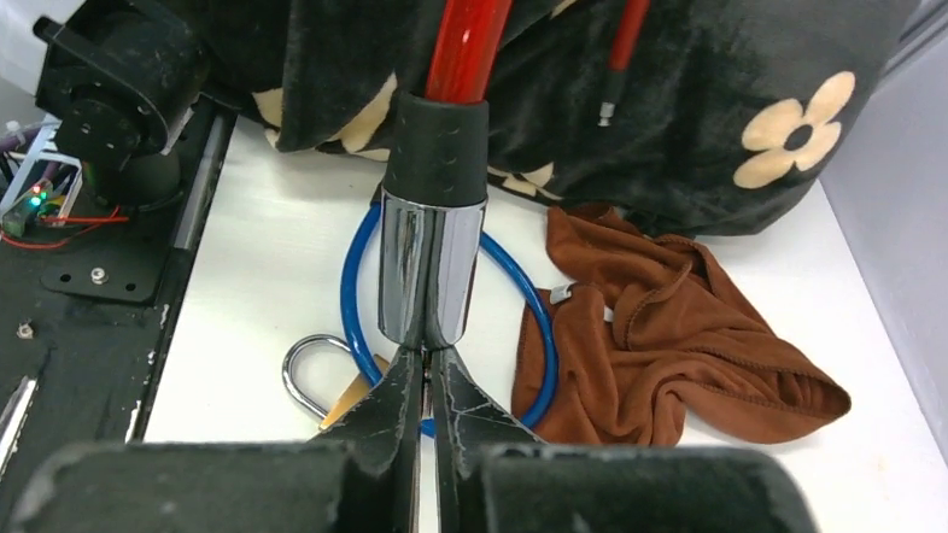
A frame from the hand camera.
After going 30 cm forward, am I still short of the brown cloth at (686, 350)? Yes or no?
No.
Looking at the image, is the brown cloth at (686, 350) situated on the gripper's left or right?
Right.
